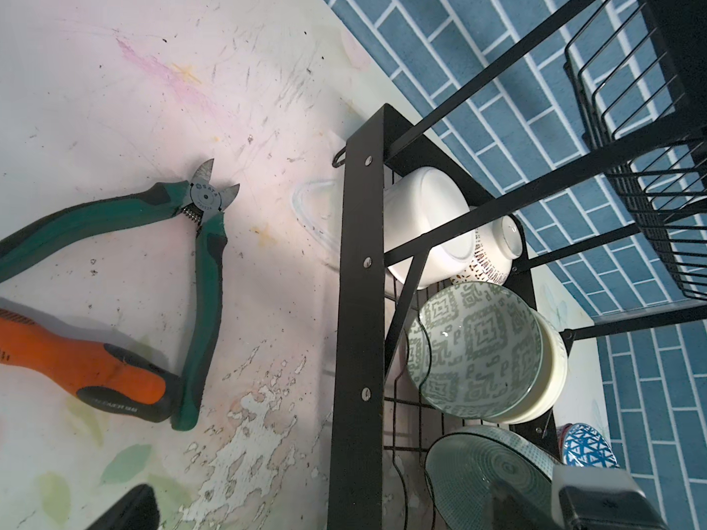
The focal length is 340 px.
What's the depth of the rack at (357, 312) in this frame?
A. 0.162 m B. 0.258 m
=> B
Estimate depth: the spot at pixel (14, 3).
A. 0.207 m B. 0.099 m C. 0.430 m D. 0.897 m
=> A
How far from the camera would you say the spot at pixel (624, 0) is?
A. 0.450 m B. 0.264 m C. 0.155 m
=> A
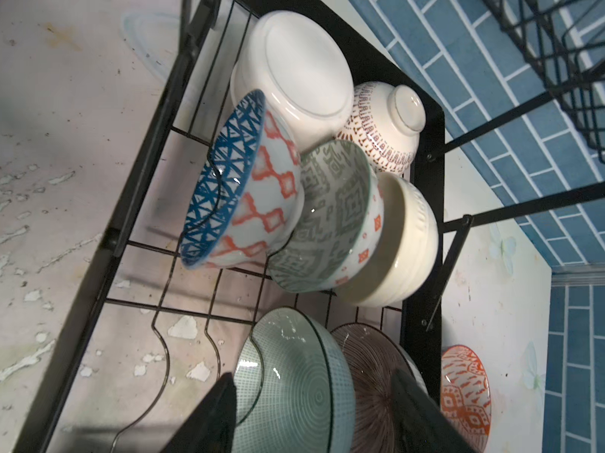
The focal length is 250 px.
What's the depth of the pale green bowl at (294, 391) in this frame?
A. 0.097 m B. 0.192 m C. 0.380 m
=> B
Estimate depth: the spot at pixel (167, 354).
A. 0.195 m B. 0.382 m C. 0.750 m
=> A
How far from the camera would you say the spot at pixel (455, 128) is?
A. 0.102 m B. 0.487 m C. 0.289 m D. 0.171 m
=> B
